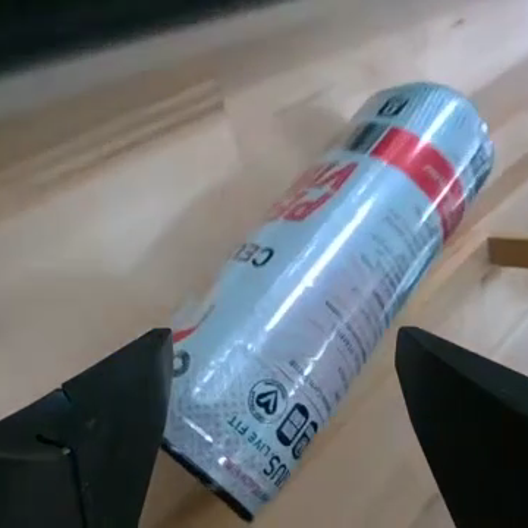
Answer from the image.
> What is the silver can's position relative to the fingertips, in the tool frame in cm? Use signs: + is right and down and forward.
(1.6, -0.7, 2.6)
